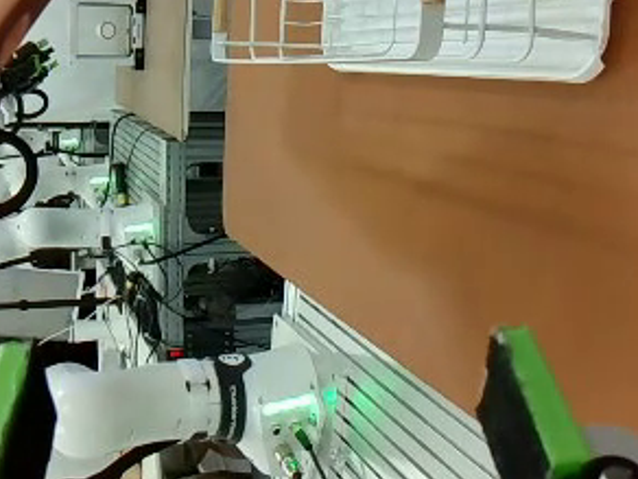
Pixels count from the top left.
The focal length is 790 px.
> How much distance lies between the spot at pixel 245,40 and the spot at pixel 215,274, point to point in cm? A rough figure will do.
128 cm
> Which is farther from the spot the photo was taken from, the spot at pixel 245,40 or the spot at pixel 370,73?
the spot at pixel 245,40
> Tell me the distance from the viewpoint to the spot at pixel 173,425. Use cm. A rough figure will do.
103 cm
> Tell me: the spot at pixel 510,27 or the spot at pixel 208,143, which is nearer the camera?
the spot at pixel 510,27
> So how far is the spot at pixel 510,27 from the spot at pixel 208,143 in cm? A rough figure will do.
164 cm
